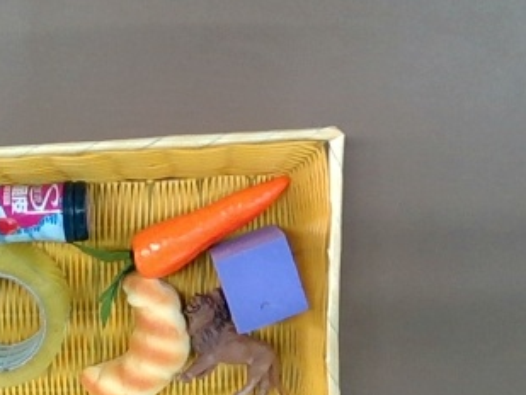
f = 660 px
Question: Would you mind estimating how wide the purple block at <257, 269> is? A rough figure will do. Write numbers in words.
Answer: Sixty millimetres

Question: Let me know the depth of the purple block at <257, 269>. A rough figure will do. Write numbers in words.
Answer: Five hundred seventeen millimetres

